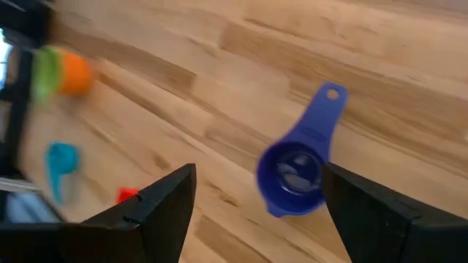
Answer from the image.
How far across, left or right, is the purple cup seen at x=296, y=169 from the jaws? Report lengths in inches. Right 2.0 in
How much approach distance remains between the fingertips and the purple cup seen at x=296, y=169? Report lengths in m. 0.129 m
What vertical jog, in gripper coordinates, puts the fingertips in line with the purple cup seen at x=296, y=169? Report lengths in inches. Down 2.8 in
